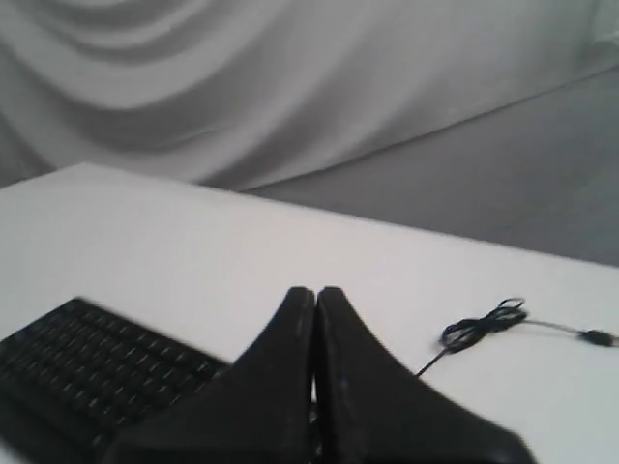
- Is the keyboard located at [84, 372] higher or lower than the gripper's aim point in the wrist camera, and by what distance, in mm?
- Down: 212 millimetres.
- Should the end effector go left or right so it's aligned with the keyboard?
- Left.
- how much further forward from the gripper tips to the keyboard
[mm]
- 256 millimetres.
